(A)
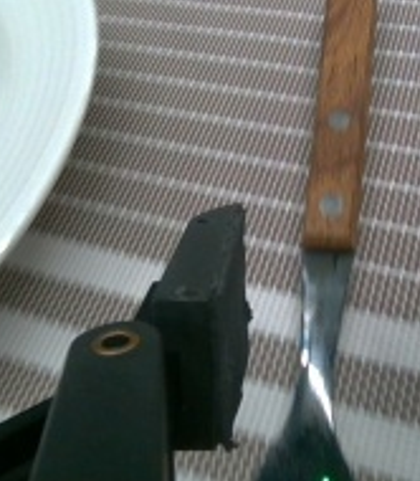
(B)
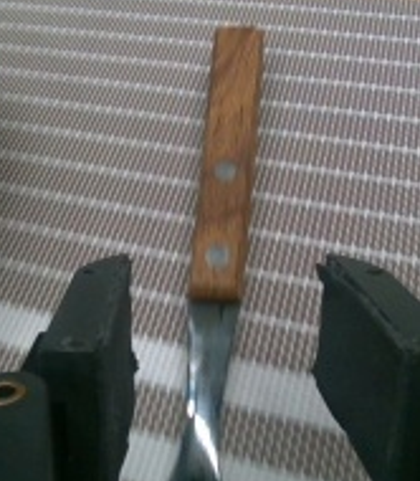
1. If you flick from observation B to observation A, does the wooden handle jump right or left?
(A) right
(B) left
A
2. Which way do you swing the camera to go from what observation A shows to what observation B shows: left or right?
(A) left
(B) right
B
